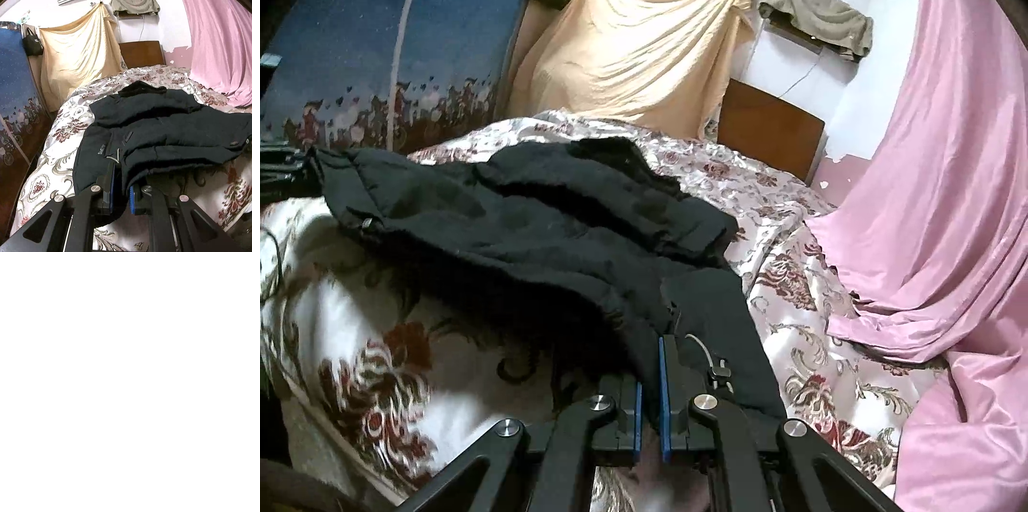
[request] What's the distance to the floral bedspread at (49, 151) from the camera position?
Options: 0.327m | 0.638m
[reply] 0.327m
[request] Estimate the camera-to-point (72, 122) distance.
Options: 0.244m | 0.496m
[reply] 0.496m
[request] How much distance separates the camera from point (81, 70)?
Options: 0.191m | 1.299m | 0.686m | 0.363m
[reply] 1.299m
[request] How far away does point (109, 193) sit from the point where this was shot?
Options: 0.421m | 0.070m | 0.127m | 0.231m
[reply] 0.070m
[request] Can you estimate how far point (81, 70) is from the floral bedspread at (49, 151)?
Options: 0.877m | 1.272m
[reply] 1.272m
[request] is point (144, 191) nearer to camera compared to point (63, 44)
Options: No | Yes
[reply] Yes
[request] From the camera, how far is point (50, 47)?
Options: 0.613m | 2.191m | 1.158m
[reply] 1.158m
